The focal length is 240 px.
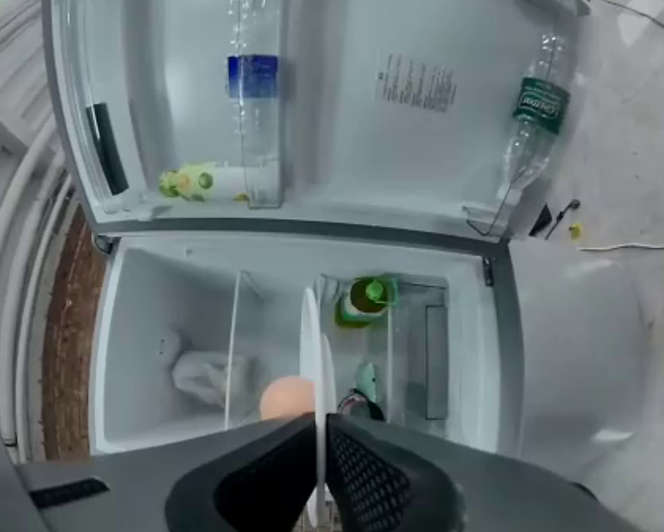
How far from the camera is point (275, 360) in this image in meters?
0.756

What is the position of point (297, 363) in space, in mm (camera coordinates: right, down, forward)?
(-119, 331, 758)

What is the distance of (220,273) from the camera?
59.0 centimetres

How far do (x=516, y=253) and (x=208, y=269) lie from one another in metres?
0.692

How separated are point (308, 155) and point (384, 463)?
0.339 m

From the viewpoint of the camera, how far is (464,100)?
0.905 ft

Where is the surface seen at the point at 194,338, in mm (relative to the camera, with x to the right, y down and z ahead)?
(-440, 221, 672)

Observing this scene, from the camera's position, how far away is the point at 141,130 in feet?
0.869

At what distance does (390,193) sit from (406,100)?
132 millimetres

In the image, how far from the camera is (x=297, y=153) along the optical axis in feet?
1.027

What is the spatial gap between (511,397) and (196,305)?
861mm

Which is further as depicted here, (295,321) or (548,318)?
(295,321)

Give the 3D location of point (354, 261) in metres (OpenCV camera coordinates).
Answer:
(0.047, -0.011, 0.513)

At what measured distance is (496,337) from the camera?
414mm

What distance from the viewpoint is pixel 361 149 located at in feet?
1.049

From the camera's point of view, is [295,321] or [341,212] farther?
[295,321]

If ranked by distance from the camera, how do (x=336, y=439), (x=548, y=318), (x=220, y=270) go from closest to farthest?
1. (x=336, y=439)
2. (x=548, y=318)
3. (x=220, y=270)

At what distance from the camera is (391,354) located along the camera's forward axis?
1.709 ft

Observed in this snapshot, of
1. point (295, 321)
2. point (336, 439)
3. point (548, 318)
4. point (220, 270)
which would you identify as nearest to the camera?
point (336, 439)

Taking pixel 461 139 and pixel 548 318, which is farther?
pixel 548 318

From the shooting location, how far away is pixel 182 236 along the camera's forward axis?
0.399 m

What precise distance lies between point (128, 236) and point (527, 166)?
660 millimetres
